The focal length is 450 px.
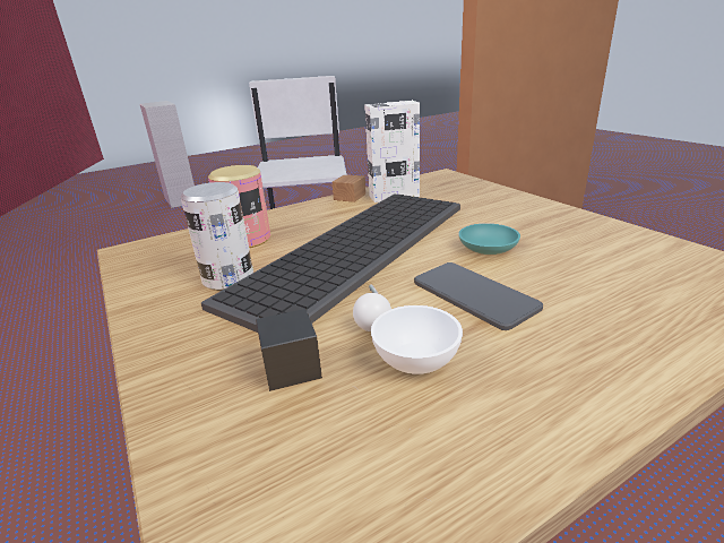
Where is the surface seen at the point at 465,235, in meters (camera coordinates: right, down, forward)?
(0.147, -0.051, 0.642)

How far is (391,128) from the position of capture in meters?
0.776

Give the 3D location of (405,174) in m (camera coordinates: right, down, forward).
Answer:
(0.079, -0.175, 0.818)

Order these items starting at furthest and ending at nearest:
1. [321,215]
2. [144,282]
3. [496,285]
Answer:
1. [321,215]
2. [144,282]
3. [496,285]

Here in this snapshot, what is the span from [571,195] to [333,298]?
2.033m

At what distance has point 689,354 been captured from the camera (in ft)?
1.340

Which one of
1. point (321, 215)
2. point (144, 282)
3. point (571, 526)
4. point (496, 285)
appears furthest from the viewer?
point (571, 526)

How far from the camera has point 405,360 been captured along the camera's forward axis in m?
0.376

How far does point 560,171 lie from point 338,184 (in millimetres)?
1608

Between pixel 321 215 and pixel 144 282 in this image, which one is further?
pixel 321 215

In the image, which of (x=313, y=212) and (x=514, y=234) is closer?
(x=514, y=234)

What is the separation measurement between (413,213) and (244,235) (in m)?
0.289

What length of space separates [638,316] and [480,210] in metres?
0.341

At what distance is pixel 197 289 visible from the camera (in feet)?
1.880

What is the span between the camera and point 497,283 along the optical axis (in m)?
0.526

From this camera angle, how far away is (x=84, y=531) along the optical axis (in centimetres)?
108.3

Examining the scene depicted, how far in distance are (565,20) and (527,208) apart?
4.668ft

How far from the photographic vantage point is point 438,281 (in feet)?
1.767

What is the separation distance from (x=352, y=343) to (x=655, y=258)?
0.413 metres

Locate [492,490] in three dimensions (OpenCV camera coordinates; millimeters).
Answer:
(87, 145, 300)

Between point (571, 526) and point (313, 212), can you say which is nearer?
point (313, 212)

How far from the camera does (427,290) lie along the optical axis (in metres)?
0.533

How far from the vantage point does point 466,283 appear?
0.530 m
